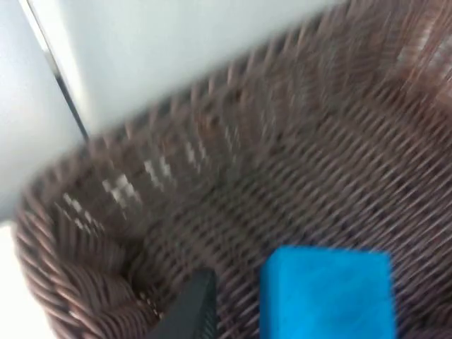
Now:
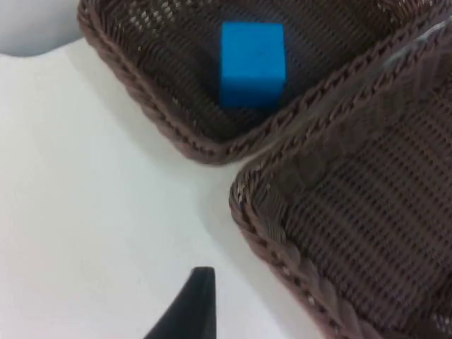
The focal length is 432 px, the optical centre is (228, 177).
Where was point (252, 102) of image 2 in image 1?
out of view
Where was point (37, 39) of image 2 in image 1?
out of view
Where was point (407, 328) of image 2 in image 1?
out of view
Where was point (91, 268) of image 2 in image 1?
out of view
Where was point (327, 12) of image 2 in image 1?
[428, 187]
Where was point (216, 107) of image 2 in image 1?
out of view
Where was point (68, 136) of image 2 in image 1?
out of view
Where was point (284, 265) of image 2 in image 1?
out of view
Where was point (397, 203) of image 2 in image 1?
out of view
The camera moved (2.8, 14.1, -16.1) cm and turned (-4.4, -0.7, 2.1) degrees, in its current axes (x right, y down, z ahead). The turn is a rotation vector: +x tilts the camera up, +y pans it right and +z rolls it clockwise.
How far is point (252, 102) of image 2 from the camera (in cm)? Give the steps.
Match in image 1: out of view, so can't triangulate
Depth by eye: about 36.5 cm
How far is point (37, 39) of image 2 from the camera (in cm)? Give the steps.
Match in image 1: out of view, so can't triangulate
Depth by eye: about 42.0 cm
